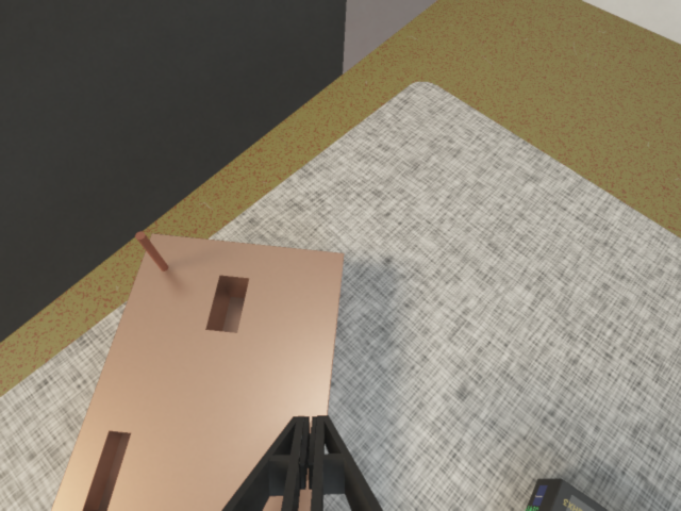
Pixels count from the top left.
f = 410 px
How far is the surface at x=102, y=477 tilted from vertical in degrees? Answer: About 1 degree.
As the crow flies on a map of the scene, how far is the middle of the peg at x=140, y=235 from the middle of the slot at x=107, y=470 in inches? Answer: About 3.8 inches.
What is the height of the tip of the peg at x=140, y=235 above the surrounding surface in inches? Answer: About 1.3 inches.
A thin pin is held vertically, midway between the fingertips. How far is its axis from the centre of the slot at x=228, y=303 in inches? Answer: About 3.0 inches.
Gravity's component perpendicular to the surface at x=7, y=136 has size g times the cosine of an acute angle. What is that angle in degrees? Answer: About 90 degrees.
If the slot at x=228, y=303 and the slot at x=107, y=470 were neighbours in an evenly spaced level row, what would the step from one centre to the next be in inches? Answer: About 3.4 inches.
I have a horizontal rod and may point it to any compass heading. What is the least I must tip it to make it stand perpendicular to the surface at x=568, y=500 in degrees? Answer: About 90 degrees.
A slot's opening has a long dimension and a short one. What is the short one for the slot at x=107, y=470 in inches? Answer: About 0.4 inches.
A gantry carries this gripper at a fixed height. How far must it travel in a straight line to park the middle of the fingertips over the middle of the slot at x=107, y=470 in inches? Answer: About 3.4 inches.
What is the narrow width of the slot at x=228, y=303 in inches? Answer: About 0.6 inches.
